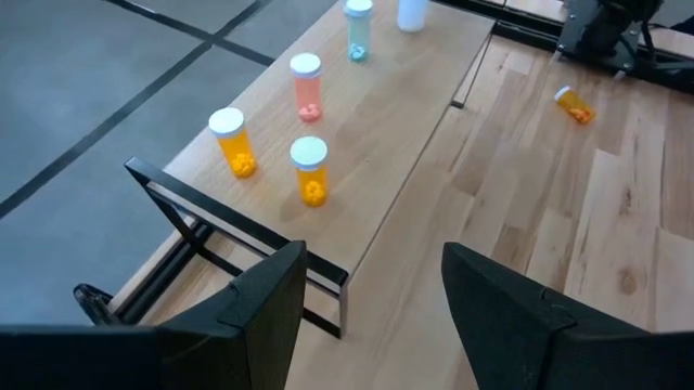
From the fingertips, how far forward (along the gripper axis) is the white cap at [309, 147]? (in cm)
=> Approximately 15.2 cm.
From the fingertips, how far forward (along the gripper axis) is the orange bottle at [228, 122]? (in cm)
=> Approximately 17.1 cm.
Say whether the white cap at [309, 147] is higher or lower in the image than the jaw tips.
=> Higher.
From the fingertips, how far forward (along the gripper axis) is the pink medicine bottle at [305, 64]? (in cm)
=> Approximately 22.7 cm.
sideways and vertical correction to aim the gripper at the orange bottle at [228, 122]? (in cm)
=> Left 10.2 cm / up 1.8 cm.
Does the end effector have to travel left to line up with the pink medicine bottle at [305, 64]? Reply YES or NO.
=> YES.
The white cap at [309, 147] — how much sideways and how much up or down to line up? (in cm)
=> Left 3.9 cm / up 0.3 cm.
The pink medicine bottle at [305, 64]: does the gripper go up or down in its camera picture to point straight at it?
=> Up.
